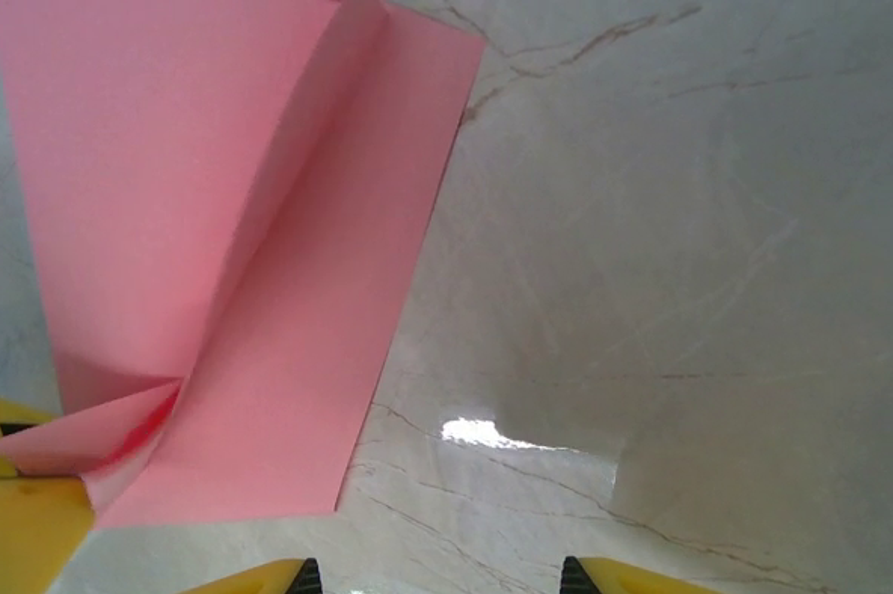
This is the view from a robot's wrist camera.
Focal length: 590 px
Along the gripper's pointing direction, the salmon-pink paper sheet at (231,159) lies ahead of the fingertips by 6cm.
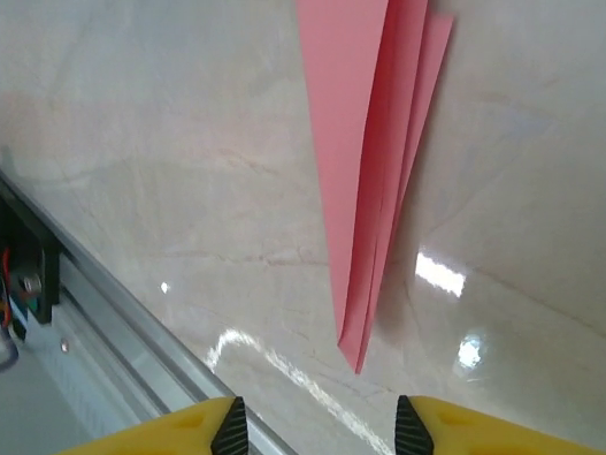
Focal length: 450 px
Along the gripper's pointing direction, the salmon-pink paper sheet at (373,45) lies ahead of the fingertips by 6cm.
